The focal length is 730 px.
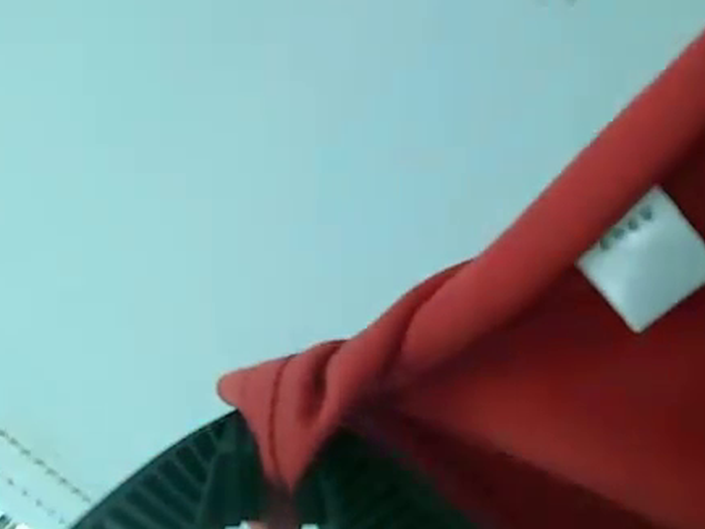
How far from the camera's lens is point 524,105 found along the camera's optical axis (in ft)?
1.866

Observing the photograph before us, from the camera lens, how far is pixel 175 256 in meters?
0.591

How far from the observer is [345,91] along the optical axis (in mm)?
570

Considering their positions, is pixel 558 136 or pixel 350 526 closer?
pixel 350 526

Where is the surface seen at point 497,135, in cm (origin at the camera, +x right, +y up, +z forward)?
(11.0, 9.8, 57.2)

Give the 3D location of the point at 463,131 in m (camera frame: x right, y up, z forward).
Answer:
(0.085, 0.101, 0.572)

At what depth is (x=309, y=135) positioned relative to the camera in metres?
0.575

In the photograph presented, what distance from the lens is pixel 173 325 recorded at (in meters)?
0.600

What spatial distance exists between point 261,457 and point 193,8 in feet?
1.660

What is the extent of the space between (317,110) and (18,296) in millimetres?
293

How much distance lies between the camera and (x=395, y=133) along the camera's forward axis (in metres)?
0.574

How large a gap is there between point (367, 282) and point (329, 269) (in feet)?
0.109

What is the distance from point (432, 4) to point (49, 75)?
0.300m

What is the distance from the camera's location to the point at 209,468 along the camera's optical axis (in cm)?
11.1

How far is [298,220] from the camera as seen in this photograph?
585 mm

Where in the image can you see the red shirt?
[574,400]

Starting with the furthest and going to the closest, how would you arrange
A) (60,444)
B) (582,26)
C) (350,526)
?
(60,444)
(582,26)
(350,526)

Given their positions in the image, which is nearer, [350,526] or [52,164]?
[350,526]
